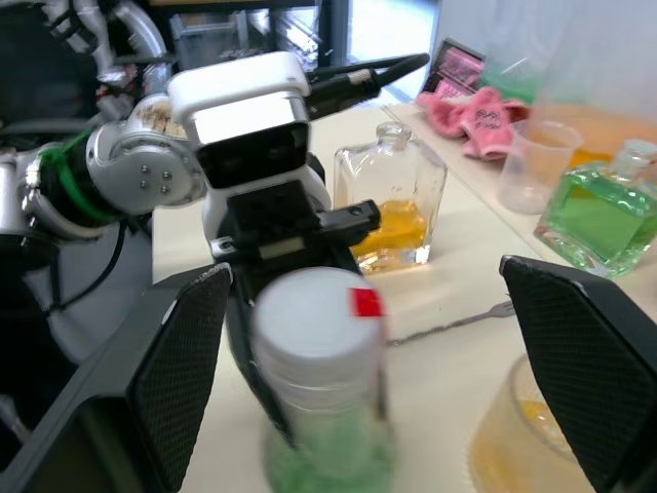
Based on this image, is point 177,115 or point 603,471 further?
point 177,115

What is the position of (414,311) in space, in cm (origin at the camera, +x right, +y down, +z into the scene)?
(7.6, 6.2, 36.2)

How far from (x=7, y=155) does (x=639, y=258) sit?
550mm

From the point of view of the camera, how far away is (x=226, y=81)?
0.437ft

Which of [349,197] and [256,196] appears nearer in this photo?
[256,196]

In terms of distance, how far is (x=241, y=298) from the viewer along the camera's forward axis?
0.16 metres

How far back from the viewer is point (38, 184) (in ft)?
0.82

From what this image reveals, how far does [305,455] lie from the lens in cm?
15.3

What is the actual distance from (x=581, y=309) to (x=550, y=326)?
0.036 ft

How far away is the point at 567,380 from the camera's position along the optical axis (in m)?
0.08

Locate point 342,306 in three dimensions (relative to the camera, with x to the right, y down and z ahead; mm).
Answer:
(4, 18, 116)

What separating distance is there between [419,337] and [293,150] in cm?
23.5

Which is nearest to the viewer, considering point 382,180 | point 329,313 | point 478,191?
point 329,313

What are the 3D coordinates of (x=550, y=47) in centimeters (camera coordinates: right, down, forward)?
(28.0, -24.7, 50.4)

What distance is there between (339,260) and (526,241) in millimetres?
344

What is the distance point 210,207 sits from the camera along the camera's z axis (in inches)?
7.27

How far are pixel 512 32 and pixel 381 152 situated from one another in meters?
0.39

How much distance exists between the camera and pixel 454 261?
16.32 inches

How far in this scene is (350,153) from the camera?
347 millimetres

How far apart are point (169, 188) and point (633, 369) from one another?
0.24 meters

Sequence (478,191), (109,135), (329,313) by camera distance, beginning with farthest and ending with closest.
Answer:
(478,191) → (109,135) → (329,313)

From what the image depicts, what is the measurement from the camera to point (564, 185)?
40.5 centimetres

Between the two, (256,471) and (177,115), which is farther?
(256,471)
